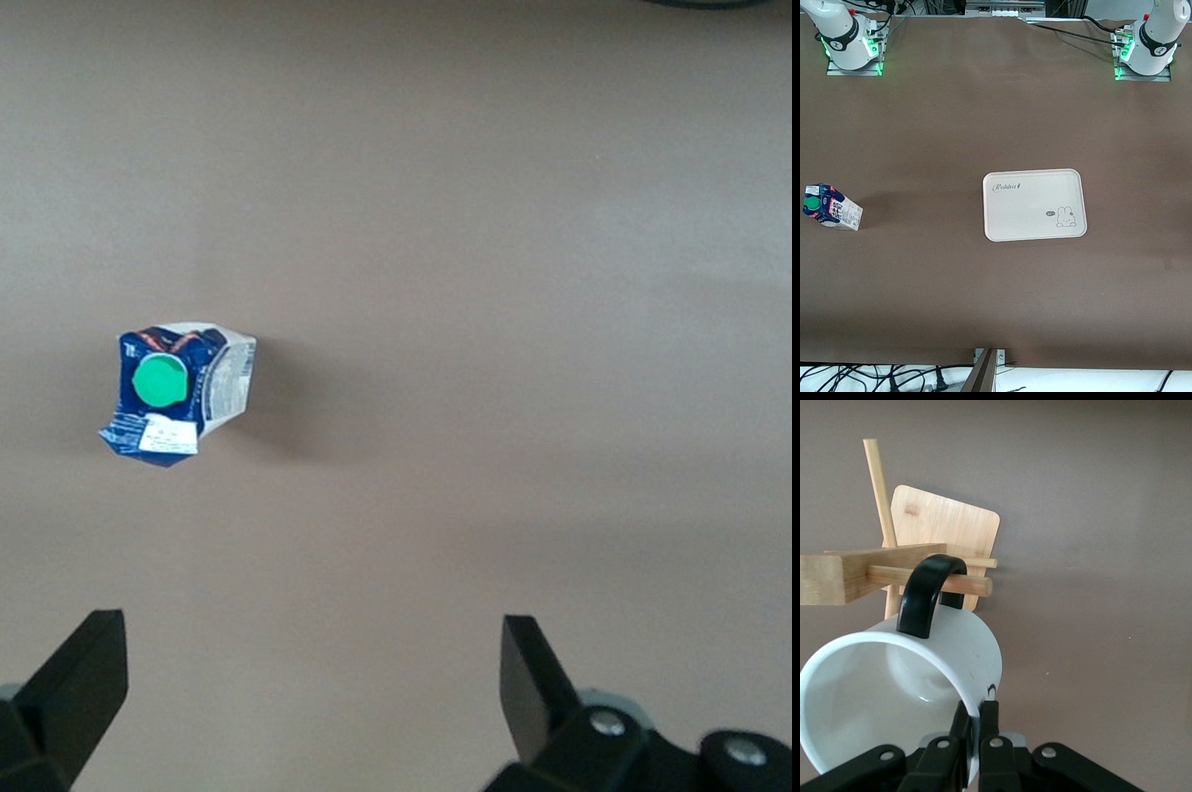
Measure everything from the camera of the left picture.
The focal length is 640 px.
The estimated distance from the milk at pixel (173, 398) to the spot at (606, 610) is 483 mm.
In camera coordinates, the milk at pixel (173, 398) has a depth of 391 mm.
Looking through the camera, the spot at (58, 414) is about 581 mm away.
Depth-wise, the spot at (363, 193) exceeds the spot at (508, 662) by 429 mm.
